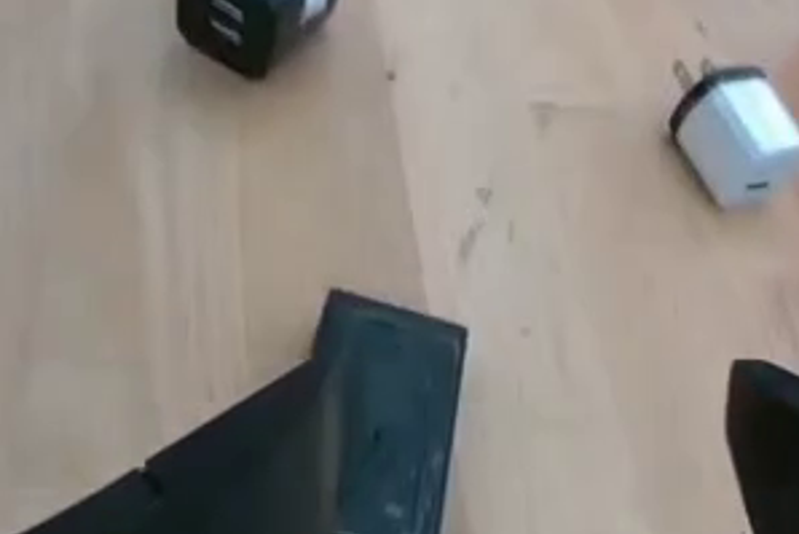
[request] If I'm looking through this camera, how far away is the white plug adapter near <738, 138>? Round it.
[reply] 27 centimetres
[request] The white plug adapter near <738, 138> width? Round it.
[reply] 3 centimetres
